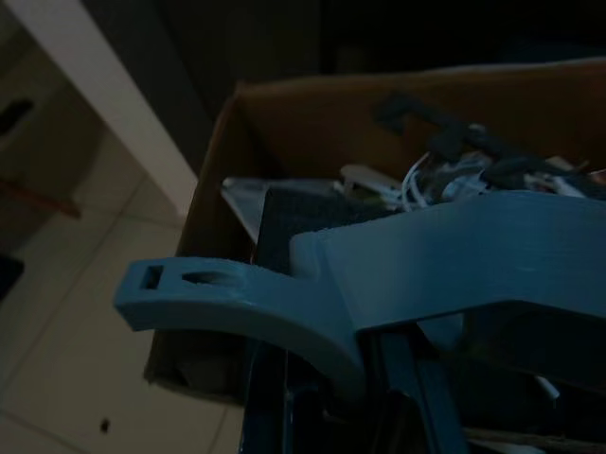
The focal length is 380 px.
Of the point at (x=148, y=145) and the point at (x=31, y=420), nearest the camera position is the point at (x=148, y=145).
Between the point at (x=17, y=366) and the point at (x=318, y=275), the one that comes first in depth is the point at (x=318, y=275).
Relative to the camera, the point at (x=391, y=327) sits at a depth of 7 cm.
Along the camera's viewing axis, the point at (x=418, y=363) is 6 cm out.
